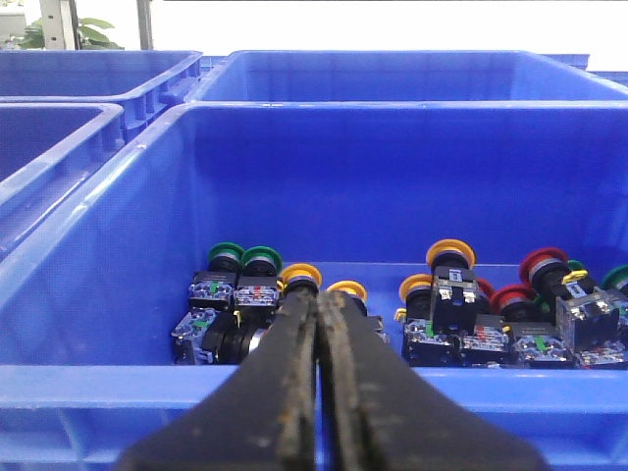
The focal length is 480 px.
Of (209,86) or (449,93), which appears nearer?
(209,86)

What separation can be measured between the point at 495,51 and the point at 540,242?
0.35 m

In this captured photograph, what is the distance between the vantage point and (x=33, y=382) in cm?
14.2

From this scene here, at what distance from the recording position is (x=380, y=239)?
0.47 meters

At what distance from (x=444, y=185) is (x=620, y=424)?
30.1cm

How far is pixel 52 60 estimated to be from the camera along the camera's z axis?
2.225 ft

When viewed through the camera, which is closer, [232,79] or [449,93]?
[232,79]

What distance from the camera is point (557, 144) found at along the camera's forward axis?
0.43 meters

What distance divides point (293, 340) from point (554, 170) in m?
0.41

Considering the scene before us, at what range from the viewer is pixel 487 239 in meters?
0.46

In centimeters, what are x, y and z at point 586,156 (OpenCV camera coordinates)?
(24.1, -5.1, 43.1)

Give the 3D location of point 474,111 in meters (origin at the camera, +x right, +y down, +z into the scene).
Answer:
(0.135, -0.087, 0.410)

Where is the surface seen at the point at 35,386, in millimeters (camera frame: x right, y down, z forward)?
(-81, 50, 141)

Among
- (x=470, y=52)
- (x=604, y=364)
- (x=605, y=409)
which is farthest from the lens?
(x=470, y=52)

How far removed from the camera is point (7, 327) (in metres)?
0.17

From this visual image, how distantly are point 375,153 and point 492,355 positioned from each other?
18.9 cm

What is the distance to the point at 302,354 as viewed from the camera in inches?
3.68

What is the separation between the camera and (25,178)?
271 mm

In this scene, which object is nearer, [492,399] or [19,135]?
[492,399]

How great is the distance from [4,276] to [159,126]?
193 mm

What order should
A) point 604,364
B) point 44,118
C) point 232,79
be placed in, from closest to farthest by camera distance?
point 604,364, point 44,118, point 232,79

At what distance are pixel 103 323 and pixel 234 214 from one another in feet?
0.69

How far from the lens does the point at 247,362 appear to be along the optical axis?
0.294 feet
